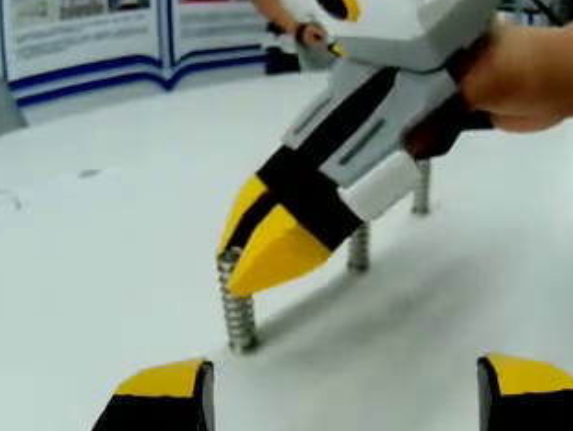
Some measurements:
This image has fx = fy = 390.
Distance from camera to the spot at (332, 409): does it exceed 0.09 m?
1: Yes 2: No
1
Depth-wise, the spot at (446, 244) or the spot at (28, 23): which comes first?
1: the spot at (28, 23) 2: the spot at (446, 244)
2
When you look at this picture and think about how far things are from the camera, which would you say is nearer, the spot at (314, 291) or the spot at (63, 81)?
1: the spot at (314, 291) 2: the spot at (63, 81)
1
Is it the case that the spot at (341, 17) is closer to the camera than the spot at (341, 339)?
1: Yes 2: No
1
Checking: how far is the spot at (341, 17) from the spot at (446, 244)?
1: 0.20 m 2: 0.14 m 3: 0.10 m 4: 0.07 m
1
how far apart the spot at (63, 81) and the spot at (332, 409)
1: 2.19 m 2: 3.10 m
1
